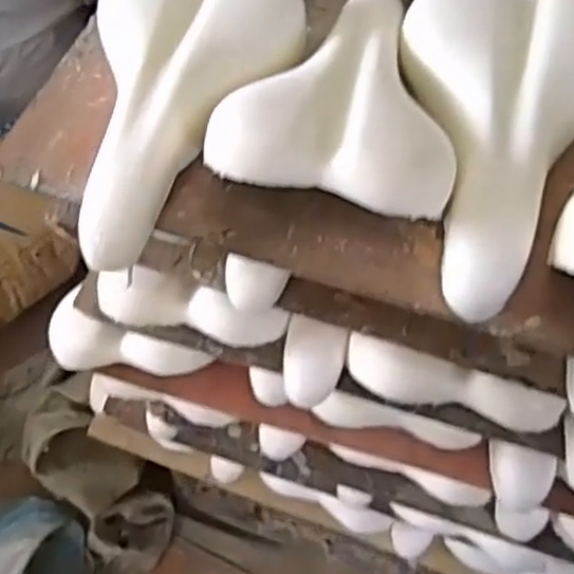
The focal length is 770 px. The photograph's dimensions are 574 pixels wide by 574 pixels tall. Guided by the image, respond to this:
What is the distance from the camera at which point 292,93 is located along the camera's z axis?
1.654 feet

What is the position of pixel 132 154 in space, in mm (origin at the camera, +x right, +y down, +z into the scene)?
(-104, -89, 505)

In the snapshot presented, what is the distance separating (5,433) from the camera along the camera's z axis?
1372 mm

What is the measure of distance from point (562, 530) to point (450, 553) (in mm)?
181

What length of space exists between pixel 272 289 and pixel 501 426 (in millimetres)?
197

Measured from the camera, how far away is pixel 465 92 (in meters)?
0.53

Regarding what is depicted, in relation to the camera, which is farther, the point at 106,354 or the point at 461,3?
the point at 106,354

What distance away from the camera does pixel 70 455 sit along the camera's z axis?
1.16 metres

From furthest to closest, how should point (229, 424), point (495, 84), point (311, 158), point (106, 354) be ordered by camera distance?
point (229, 424) → point (106, 354) → point (495, 84) → point (311, 158)

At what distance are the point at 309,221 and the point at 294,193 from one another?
0.03 metres

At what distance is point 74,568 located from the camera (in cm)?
119.5

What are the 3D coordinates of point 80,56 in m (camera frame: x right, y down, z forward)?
(-0.172, -0.192, 0.610)

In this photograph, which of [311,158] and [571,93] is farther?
[571,93]

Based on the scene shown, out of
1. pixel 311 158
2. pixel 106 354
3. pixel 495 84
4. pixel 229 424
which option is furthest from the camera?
pixel 229 424

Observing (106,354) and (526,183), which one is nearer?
(526,183)

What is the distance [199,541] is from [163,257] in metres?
0.83

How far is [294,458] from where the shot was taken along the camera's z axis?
0.78 meters

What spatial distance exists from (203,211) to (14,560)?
0.83m

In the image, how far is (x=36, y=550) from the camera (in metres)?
1.15

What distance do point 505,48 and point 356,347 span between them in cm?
24.6

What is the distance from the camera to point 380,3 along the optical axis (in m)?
0.59

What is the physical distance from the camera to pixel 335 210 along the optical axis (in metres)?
0.55

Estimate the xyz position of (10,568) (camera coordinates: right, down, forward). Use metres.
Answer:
(-0.412, 0.413, 1.147)
